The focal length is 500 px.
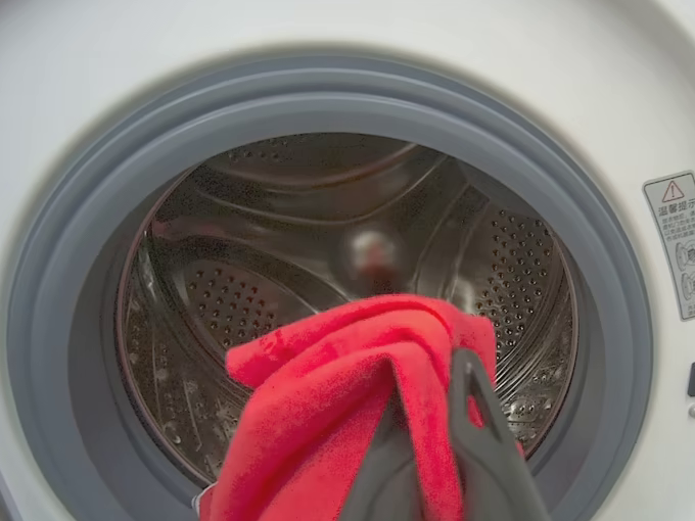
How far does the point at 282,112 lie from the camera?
0.23 m

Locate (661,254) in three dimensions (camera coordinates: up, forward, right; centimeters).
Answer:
(0.4, 23.0, 15.8)

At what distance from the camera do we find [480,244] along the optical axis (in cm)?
58.1

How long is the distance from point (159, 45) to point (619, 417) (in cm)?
28.4

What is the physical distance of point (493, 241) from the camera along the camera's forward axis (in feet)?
1.89

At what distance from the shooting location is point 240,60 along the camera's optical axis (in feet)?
0.75

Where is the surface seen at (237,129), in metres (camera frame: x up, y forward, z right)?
(0.055, 0.233, -0.045)

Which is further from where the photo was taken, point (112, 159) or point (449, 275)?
point (449, 275)

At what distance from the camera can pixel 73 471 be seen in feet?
0.92

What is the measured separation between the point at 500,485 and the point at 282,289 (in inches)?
22.50

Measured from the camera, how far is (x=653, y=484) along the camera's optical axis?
0.26m

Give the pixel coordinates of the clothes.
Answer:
(314, 410)

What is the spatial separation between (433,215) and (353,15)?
0.38m

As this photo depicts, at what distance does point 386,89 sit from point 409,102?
11 millimetres

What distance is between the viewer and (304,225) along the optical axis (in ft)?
1.98

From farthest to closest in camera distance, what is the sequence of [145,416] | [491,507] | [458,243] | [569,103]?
[458,243] → [145,416] → [569,103] → [491,507]

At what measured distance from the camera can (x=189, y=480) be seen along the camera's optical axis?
0.36 m

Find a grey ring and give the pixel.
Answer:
[70, 257]

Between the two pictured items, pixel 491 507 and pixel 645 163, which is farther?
pixel 645 163
